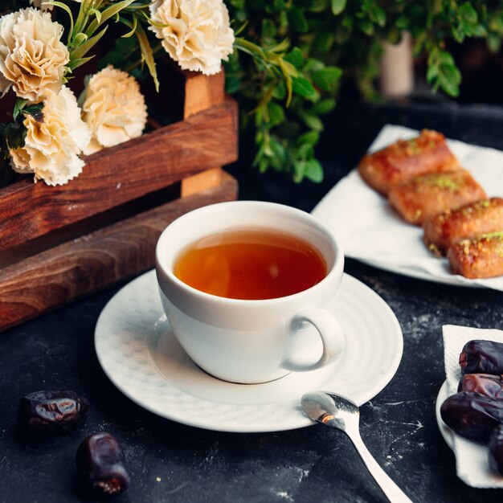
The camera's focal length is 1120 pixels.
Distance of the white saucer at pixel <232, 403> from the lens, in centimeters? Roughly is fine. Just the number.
54
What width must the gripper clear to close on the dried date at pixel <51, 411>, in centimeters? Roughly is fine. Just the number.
2
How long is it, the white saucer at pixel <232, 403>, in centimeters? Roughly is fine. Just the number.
15
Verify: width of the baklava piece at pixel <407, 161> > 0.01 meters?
yes
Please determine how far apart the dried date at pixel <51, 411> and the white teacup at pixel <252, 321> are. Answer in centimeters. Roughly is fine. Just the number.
10
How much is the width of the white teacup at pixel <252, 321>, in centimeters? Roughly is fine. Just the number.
9
